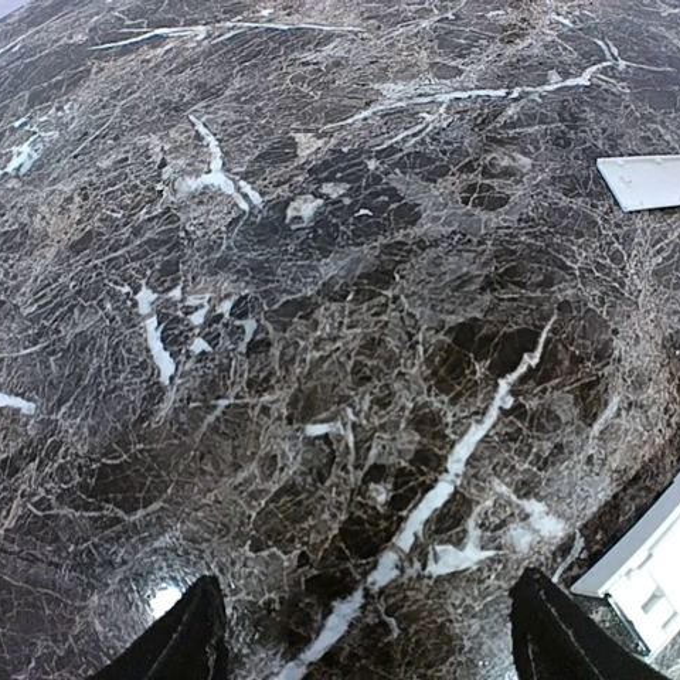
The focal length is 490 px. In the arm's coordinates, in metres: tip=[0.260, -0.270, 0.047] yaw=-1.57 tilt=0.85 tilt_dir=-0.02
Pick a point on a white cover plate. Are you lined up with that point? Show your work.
White cover plate: pixel (646, 183)
Where the gripper would land if lowered vertically: (367, 587)
Gap right in the picture ≈ 0.127 m
Gap up in the picture ≈ 0.151 m
Picture right, in the arm's axes = (cos(yaw), sin(yaw)) = (cos(-1.57), sin(-1.57)) = (0.001, -1.000)
Picture up, in the arm's axes = (-sin(yaw), cos(yaw)) = (1.000, 0.001)
Move = gap right × picture right + gap up × picture up = 0.127 × (0.001, -1.000) + 0.151 × (1.000, 0.001) = (0.151, -0.127) m
Goal = tip + move = (0.260, -0.270) + (0.151, -0.127) = (0.411, -0.397) m
Distance to move = √(0.151² + (-0.127)²) = 0.197 m
Lined up (within 0.02 m)? 0.197 ≥ 0.02, so no
